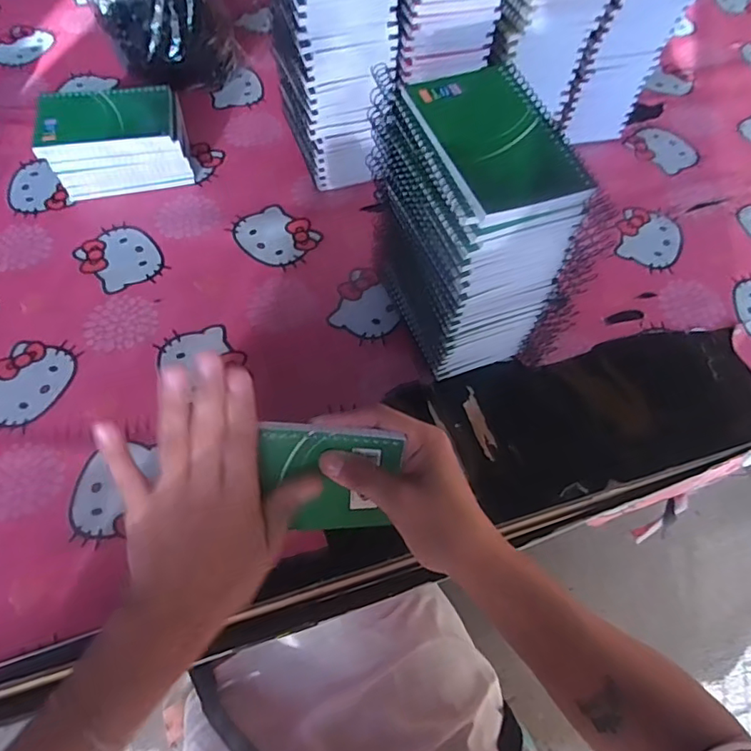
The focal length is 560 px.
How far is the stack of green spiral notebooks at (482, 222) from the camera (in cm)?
45.5
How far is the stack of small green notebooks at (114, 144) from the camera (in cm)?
60.0
